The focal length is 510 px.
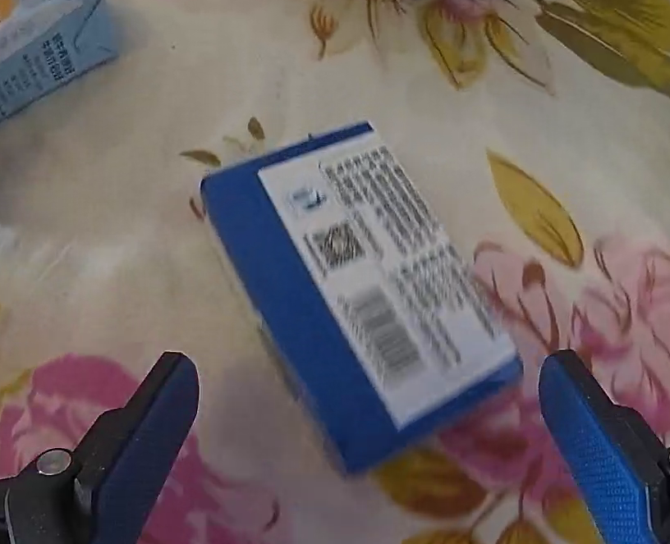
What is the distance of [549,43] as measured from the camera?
0.684 ft

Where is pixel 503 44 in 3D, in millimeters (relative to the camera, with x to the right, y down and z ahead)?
(76, -103, 204)

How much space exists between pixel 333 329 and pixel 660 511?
3.36 inches

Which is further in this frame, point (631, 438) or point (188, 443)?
point (188, 443)

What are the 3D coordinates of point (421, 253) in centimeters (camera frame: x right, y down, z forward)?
(2.4, -0.5, 13.6)

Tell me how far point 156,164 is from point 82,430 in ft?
0.304

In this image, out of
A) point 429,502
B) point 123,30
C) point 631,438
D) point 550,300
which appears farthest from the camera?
point 123,30

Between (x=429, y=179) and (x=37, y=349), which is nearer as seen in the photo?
(x=37, y=349)

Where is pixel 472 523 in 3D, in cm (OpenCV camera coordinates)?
(3.9, 7.5, 13.2)

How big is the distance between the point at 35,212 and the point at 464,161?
6.20 inches

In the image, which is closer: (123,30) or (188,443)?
(188,443)

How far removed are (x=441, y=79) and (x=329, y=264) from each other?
10.7 cm

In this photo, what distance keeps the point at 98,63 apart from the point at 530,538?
0.234 meters

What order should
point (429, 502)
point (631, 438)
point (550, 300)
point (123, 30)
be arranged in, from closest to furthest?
point (631, 438) → point (429, 502) → point (550, 300) → point (123, 30)

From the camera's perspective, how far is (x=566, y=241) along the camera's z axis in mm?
170

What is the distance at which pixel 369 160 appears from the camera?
0.147m

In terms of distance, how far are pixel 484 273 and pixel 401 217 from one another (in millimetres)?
41

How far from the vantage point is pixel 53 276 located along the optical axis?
15.0cm

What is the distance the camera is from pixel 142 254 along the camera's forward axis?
154mm

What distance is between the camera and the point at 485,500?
0.441 feet

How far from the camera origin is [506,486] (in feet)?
0.447

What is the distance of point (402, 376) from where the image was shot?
123 mm

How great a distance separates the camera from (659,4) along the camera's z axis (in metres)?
0.232
